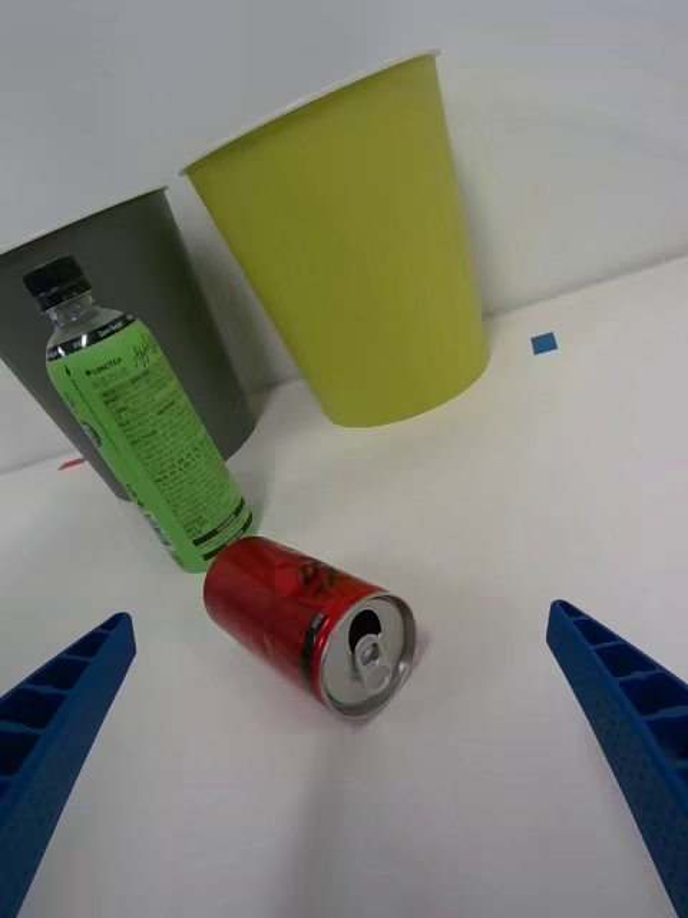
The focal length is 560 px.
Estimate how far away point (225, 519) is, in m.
0.37
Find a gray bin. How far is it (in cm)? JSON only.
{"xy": [169, 287], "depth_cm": 46.0}
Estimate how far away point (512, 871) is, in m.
0.17
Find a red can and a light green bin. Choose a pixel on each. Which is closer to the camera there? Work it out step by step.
Red can: pixel (307, 620), depth ≈ 22.5 cm
Light green bin: pixel (360, 247), depth ≈ 38.3 cm
Comparison: 22.5 < 38.3
Answer: red can
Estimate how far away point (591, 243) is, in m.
0.53
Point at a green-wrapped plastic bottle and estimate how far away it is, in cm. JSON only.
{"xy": [136, 423], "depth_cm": 32.6}
